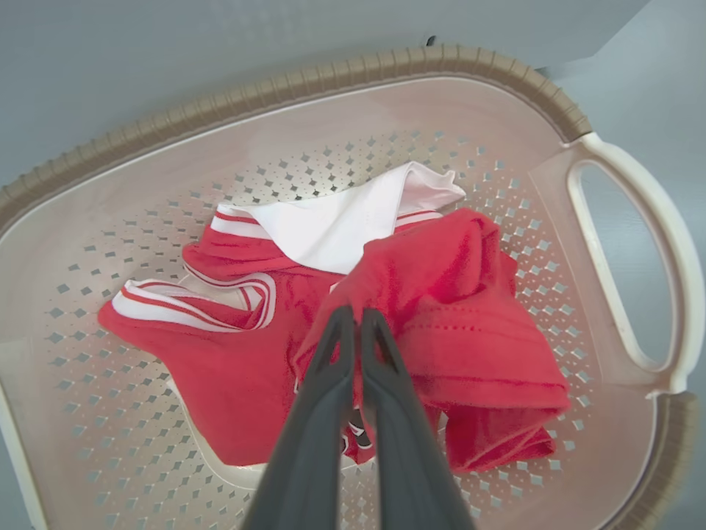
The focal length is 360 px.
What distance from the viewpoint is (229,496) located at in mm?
215

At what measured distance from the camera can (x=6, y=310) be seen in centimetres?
15.9

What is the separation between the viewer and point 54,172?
0.14 metres

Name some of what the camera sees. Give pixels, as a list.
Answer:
- red clothes [451, 309]

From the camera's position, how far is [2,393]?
152 mm

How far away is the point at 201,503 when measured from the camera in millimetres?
210

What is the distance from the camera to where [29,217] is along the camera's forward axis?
0.494ft

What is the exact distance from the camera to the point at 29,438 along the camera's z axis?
0.15 metres
